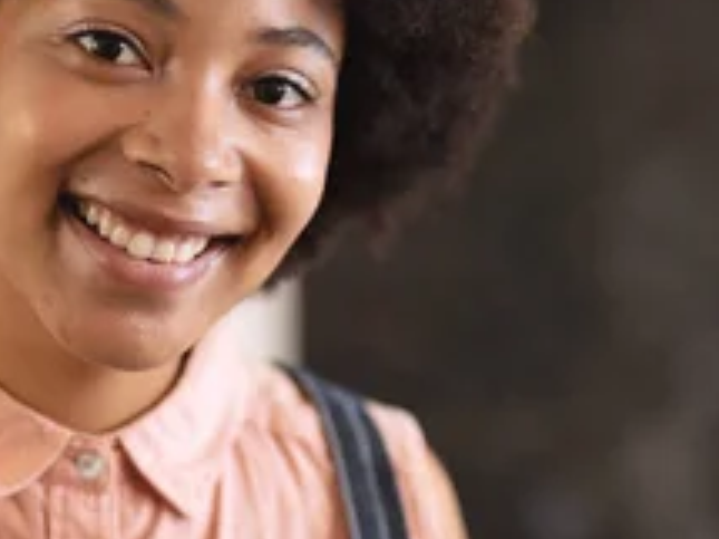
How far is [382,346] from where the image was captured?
1.89m

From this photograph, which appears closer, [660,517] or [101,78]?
[101,78]

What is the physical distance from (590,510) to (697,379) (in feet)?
0.52

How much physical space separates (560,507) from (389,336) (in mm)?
234

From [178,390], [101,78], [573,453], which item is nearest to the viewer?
[101,78]

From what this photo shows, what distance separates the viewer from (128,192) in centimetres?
76

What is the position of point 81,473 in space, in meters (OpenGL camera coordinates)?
(-0.12, -0.09, -0.87)

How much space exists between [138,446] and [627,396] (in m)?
1.10

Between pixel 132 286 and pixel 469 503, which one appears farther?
pixel 469 503

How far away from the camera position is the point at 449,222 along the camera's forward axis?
73.7 inches

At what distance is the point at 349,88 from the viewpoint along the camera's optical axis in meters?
0.88

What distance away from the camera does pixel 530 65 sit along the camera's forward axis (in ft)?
6.13

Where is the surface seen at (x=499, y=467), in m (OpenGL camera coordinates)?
(0.13, -0.19, -1.92)

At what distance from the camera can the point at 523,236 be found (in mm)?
1887

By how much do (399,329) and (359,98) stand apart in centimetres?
102

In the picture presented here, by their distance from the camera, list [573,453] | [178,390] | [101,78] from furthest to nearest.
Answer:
[573,453]
[178,390]
[101,78]

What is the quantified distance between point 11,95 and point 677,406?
4.10ft

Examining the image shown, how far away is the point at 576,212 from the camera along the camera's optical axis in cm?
189

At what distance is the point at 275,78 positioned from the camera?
2.58ft

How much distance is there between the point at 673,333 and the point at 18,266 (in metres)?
1.21

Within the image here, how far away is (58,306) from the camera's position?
2.57 ft

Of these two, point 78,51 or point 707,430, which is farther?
point 707,430

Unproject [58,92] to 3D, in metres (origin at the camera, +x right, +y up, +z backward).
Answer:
(-0.11, 0.07, -0.75)
